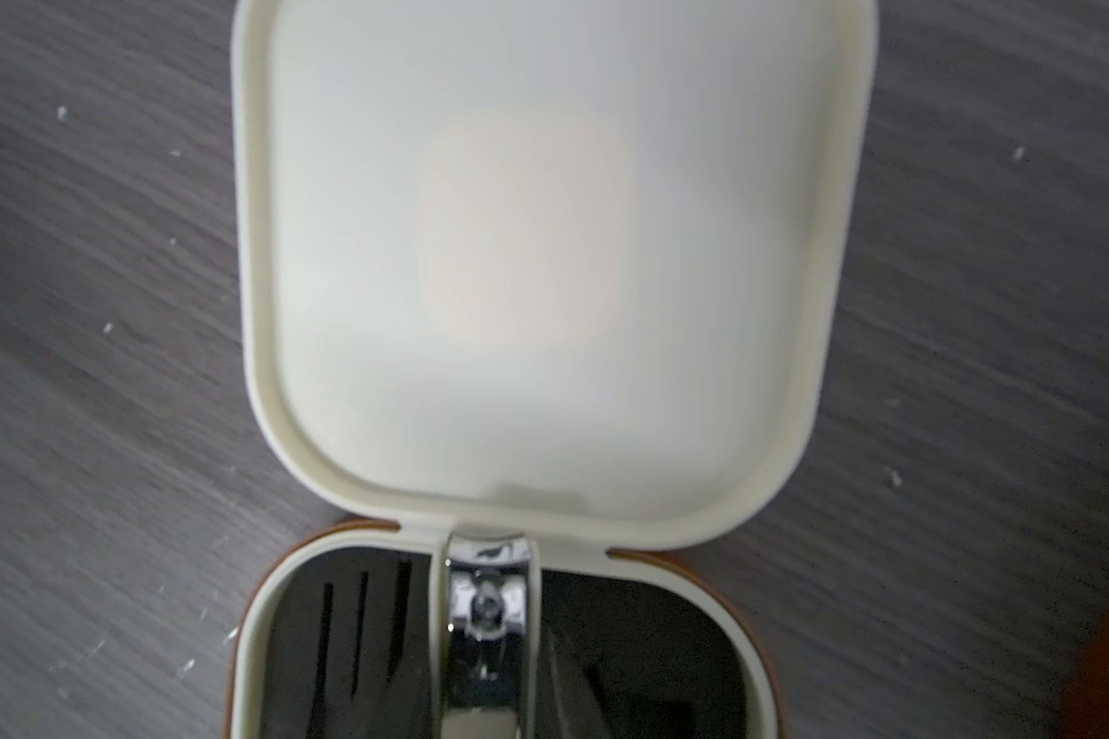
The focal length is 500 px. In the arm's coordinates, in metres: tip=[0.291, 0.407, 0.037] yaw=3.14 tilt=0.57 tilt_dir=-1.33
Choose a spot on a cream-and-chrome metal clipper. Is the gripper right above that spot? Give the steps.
Cream-and-chrome metal clipper: pixel (483, 619)
Going straight down, the gripper lands at: (505, 656)
Offset right in the picture ≈ -0.001 m
Offset up in the picture ≈ 0.013 m
Picture right, in the arm's axes = (cos(yaw), sin(yaw)) = (cos(3.14), sin(3.14)) = (-1.000, 0.002)
Picture up, in the arm's axes = (-sin(yaw), cos(yaw)) = (-0.002, -1.000)
Move = offset right × picture right + offset up × picture up = -0.001 × (-1.000, 0.002) + 0.013 × (-0.002, -1.000) = (0.001, -0.013) m
Target = tip + move = (0.291, 0.407) + (0.001, -0.013) = (0.292, 0.394) m
Length of the move = √(0.001² + (-0.013)²) = 0.013 m
Lined up (within 0.02 m)? 0.013 < 0.02, so yes
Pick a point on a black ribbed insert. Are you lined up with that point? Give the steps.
Black ribbed insert: pixel (307, 695)
Going straight down, the gripper lands at: (505, 656)
Offset right in the picture ≈ -0.048 m
Offset up in the picture ≈ -0.017 m
Picture right, in the arm's axes = (cos(yaw), sin(yaw)) = (cos(3.14), sin(3.14)) = (-1.000, 0.002)
Picture up, in the arm's axes = (-sin(yaw), cos(yaw)) = (-0.002, -1.000)
Move = offset right × picture right + offset up × picture up = -0.048 × (-1.000, 0.002) + (-0.017) × (-0.002, -1.000) = (0.048, 0.017) m
Target = tip + move = (0.291, 0.407) + (0.048, 0.017) = (0.339, 0.424) m
Length of the move = √(0.048² + 0.017²) = 0.051 m
Lined up (within 0.02 m)? 0.051 ≥ 0.02, so no
